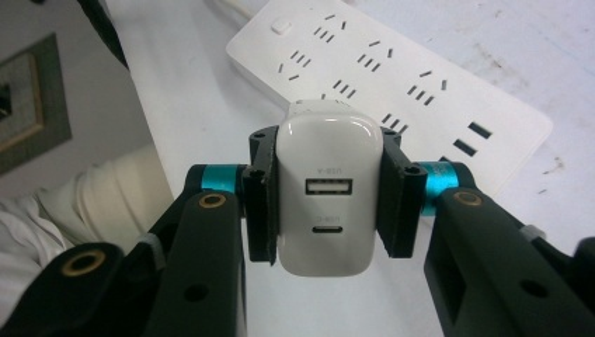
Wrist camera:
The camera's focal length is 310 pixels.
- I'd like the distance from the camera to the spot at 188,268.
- 5.5cm.
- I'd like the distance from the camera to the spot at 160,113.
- 27.5cm.
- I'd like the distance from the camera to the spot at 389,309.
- 18.7cm.
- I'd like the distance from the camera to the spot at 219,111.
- 26.0cm.
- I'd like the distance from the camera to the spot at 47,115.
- 141.3cm.
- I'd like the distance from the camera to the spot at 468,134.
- 17.9cm.
